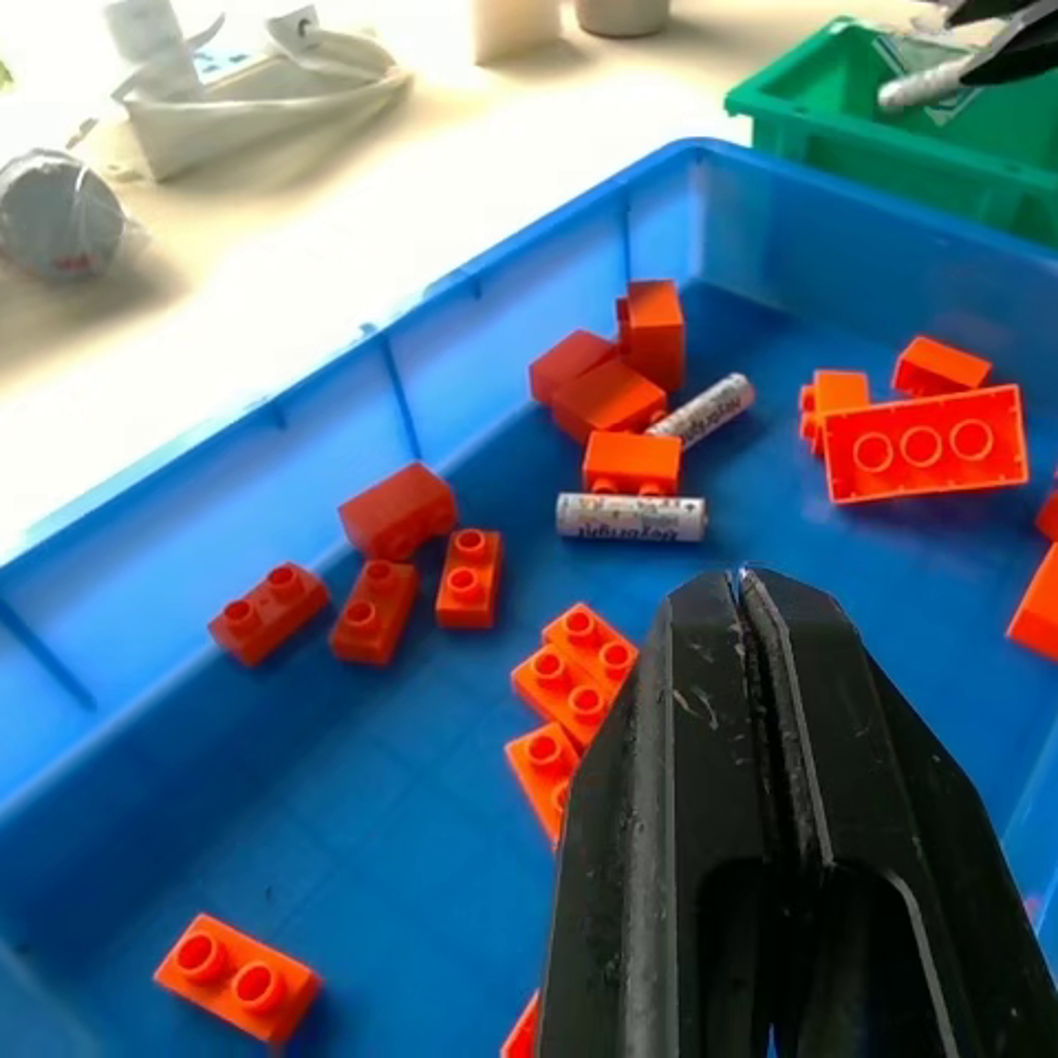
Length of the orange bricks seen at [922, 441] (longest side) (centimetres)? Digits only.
6.0
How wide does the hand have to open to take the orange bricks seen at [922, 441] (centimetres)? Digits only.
3.1
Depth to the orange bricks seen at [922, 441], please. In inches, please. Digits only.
10.7
